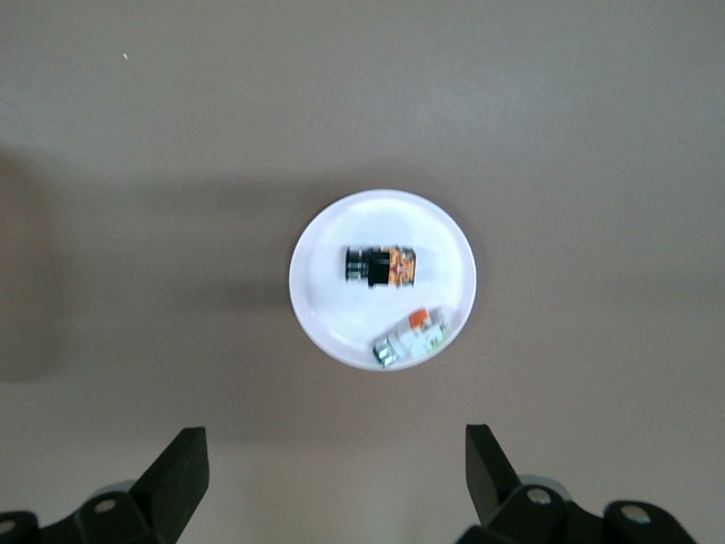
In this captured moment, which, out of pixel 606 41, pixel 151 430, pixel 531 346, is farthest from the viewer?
pixel 151 430

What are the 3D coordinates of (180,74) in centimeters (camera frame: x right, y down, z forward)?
(-16.9, -18.3, 39.9)

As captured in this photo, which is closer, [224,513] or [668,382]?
[668,382]

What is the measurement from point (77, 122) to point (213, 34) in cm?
15.7

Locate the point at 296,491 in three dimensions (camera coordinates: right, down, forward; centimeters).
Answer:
(-8.3, 26.2, 52.5)

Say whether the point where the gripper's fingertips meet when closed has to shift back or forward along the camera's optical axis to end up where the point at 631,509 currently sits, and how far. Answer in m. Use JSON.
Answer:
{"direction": "back", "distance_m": 0.068}

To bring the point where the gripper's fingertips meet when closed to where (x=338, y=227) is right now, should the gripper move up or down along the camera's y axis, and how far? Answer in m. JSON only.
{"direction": "up", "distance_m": 0.105}

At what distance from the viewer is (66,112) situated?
16.16 inches

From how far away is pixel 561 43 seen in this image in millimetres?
384

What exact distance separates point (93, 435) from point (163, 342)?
15.7cm

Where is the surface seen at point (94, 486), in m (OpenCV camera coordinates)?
(-0.330, 0.260, 0.530)

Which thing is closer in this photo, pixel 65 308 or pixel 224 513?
pixel 65 308

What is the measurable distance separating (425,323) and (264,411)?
0.705 feet

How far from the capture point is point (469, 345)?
1.532ft

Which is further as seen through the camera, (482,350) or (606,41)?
(482,350)

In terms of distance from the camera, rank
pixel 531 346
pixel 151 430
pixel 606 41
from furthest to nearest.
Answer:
pixel 151 430
pixel 531 346
pixel 606 41

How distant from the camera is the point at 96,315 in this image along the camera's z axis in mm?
468

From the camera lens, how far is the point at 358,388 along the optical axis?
1.589 feet

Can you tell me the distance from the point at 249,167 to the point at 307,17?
0.142 meters

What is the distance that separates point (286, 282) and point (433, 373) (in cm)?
18.6

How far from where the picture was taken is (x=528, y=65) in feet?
1.278

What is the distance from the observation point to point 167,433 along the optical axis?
1.662ft

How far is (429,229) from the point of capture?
0.426 m

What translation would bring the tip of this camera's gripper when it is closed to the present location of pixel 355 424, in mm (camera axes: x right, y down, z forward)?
(0, 111, 333)

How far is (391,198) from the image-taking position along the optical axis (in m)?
0.416

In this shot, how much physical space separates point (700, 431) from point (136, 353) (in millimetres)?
636

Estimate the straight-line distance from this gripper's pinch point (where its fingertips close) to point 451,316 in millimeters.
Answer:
296
